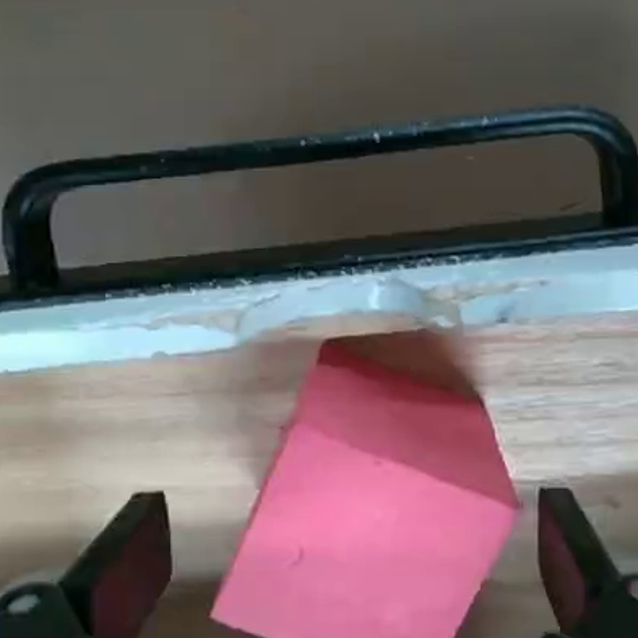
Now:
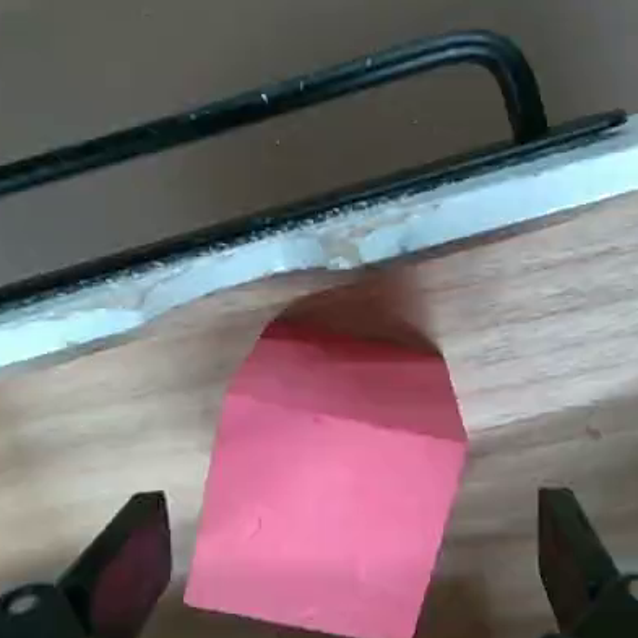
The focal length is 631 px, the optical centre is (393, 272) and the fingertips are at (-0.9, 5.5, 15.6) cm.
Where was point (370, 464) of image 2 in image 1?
[422, 516]
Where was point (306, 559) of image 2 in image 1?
[341, 597]
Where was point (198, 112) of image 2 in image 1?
[309, 140]
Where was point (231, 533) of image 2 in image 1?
[271, 558]
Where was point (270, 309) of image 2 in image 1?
[334, 336]
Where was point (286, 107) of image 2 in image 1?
[396, 149]
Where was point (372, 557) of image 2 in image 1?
[409, 602]
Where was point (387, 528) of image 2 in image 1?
[426, 580]
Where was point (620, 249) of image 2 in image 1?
out of view
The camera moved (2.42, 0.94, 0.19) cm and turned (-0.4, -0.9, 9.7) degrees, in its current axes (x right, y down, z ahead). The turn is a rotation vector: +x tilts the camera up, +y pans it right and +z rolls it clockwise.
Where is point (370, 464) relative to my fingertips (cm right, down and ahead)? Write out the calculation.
Same point in image 1: (422, 516)
Lens distortion: small
With the camera's turn undone = (422, 516) rotated by (0.4, 0.9, -9.7) degrees = (472, 502)
Parallax in x = 472 - 370 = 102 px
Pixels from centre = 472 - 393 = 79 px
Depth = (focal length · move right - pixels from centre · move ahead) / parallax = (631 · 2.42 - 79 · 0.19) / 102 = (1527.02 - 15.01) / 102 = 1512.01 / 102 = 14.8 cm
Right of the camera = (x - centre x) · depth / focal length = (370 - 393) · 14.8 / 631 = -0.5 cm
Down from the camera = (y - centre y) · depth / focal length = (464 - 272) · 14.8 / 631 = 4.5 cm
From the fingertips = (right, down, depth) - fingertips = (-0.5, 4.5, 14.8) - (-0.9, 5.5, 15.6) = (0.4, -1.0, -0.8) cm
Is that point where the fingertips would close? yes
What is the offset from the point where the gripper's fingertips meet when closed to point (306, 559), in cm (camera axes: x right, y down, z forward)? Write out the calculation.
Same point in image 1: (341, 597)
Lens distortion: small
With the camera's turn undone = (341, 597) rotated by (0.4, 0.9, -9.7) degrees = (406, 595)
Parallax in x = 406 - 306 = 100 px
Pixels from centre = 406 - 393 = 13 px
Depth = (focal length · move right - pixels from centre · move ahead) / parallax = (631 · 2.42 - 13 · 0.19) / 100 = (1527.02 - 2.47) / 100 = 1524.55 / 100 = 15.2 cm
Right of the camera = (x - centre x) · depth / focal length = (306 - 393) · 15.2 / 631 = -2.1 cm
Down from the camera = (y - centre y) · depth / focal length = (559 - 272) · 15.2 / 631 = 6.9 cm
From the fingertips = (right, down, depth) - fingertips = (-2.1, 6.9, 15.2) - (-0.9, 5.5, 15.6) = (-1.2, 1.4, -0.4) cm
Is that point where the fingertips would close? maybe
